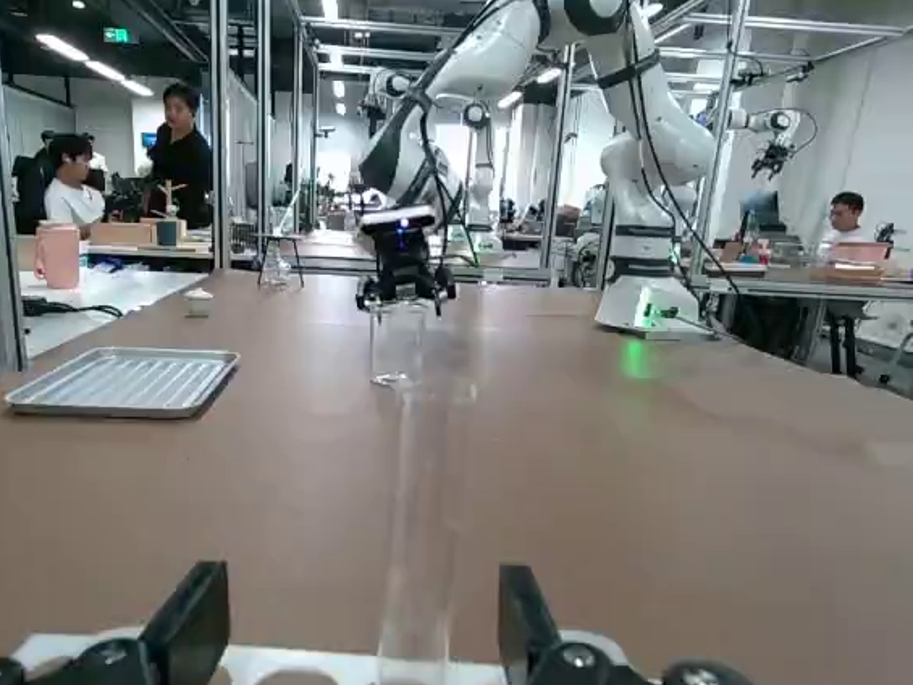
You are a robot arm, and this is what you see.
(1) What about the test tube at (433,407), within 10 centimetres of the jaw tips? Reply YES or NO.
Solution: YES
